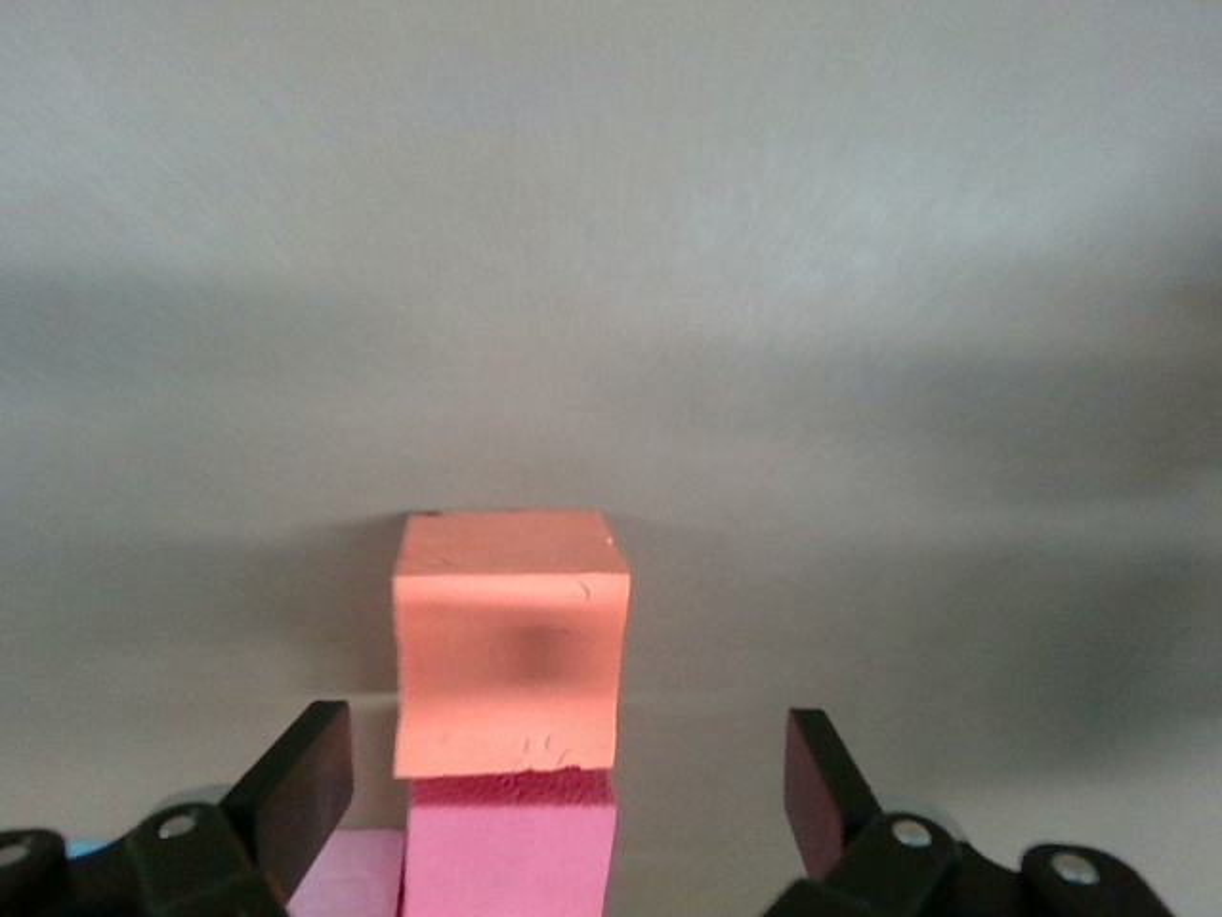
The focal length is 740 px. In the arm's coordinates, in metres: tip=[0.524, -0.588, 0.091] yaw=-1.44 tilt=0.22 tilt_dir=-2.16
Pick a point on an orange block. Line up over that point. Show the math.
Orange block: pixel (510, 639)
Going straight down, the gripper lands at: (556, 667)
Gap right in the picture ≈ -0.012 m
Gap up in the picture ≈ 0.010 m
Picture right, in the arm's axes = (cos(yaw), sin(yaw)) = (cos(-1.44), sin(-1.44)) = (0.130, -0.991)
Picture up, in the arm's axes = (-sin(yaw), cos(yaw)) = (0.991, 0.130)
Move = gap right × picture right + gap up × picture up = -0.012 × (0.130, -0.991) + 0.010 × (0.991, 0.130) = (0.008, 0.013) m
Target = tip + move = (0.524, -0.588) + (0.008, 0.013) = (0.532, -0.575) m
Length of the move = √(0.008² + 0.013²) = 0.015 m
Already lined up (within 0.02 m)? 0.015 < 0.02, so yes
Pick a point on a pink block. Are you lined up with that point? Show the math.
Pink block: pixel (510, 851)
Going straight down, the gripper lands at: (556, 667)
Gap right in the picture ≈ -0.016 m
Gap up in the picture ≈ -0.058 m
Picture right, in the arm's axes = (cos(yaw), sin(yaw)) = (cos(-1.44), sin(-1.44)) = (0.130, -0.991)
Picture up, in the arm's axes = (-sin(yaw), cos(yaw)) = (0.991, 0.130)
Move = gap right × picture right + gap up × picture up = -0.016 × (0.130, -0.991) + (-0.058) × (0.991, 0.130) = (-0.060, 0.008) m
Target = tip + move = (0.524, -0.588) + (-0.060, 0.008) = (0.464, -0.580) m
Length of the move = √((-0.060)² + 0.008²) = 0.061 m
Lined up (within 0.02 m)? 0.061 ≥ 0.02, so no
